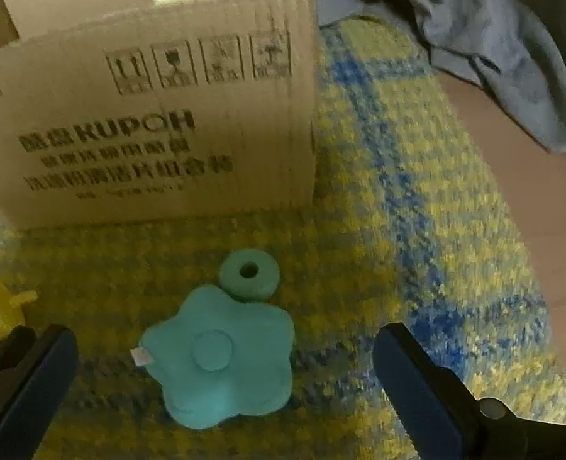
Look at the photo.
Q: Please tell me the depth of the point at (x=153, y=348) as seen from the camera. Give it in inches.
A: Roughly 7.1 inches
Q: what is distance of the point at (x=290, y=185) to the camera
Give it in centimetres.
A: Roughly 23.3 centimetres
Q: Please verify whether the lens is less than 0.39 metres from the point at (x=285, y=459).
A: Yes
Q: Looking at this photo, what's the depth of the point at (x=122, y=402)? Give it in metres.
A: Roughly 0.185 metres
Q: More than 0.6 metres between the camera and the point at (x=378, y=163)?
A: No
